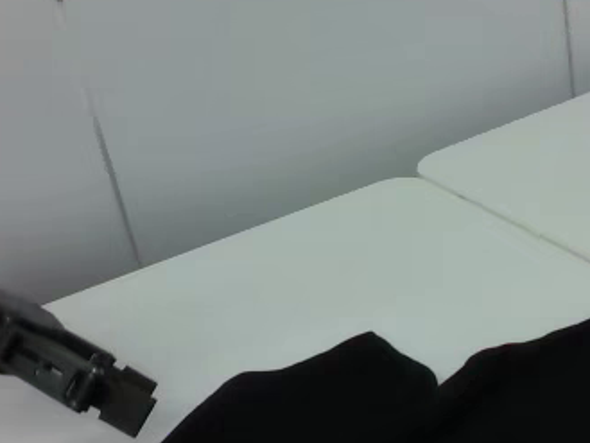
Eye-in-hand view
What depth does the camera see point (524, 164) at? The depth is 770 mm.
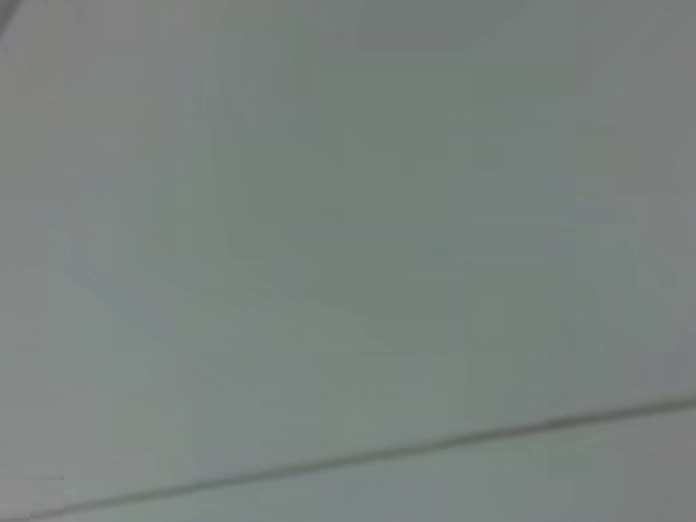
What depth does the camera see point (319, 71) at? The depth is 628 mm.
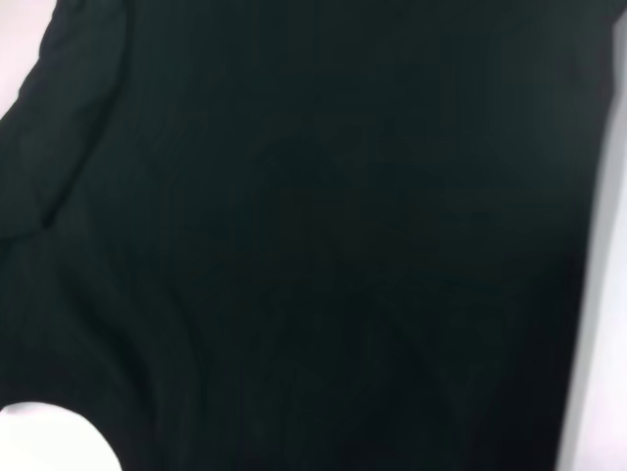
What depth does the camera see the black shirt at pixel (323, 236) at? The depth is 279 mm.
